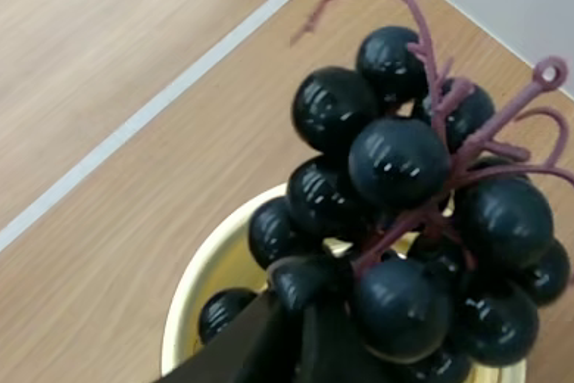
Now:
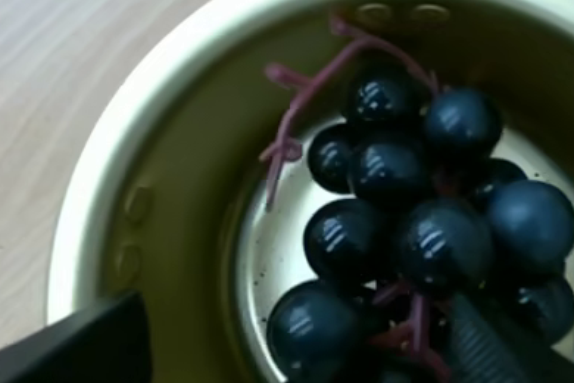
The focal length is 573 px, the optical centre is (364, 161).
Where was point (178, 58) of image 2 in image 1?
[225, 237]
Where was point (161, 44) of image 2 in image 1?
[215, 232]
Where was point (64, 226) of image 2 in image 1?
[170, 328]
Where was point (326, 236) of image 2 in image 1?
moved
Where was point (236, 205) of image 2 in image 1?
hidden
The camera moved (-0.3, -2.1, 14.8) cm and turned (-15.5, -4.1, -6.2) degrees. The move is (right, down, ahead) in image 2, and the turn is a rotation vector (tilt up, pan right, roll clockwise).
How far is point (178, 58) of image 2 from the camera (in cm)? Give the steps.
In image 1: (225, 237)
Lens distortion: small
Without the rotation = (225, 237) rotated by (15.5, 4.1, 6.2) degrees = (269, 68)
Disparity in x = 269 − 178 = 91 px
Pixels from centre = 269 − 364 = -95 px
Depth = (focal length × move right − pixels from centre × move ahead) / disparity = (573 × (-0.3) − (-95) × 14.8) / 91 = (-171.9 − (-1406)) / 91 = 1234.1 / 91 = 13.6 cm
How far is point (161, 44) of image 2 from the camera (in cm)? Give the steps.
In image 1: (215, 232)
Lens distortion: small
Without the rotation = (215, 232) rotated by (15.5, 4.1, 6.2) degrees = (259, 62)
Disparity in x = 259 − 161 = 98 px
Pixels from centre = 259 − 364 = -105 px
Depth = (focal length × move right − pixels from centre × move ahead) / disparity = (573 × (-0.3) − (-105) × 14.8) / 98 = (-171.9 − (-1554)) / 98 = 1382.1 / 98 = 14.1 cm
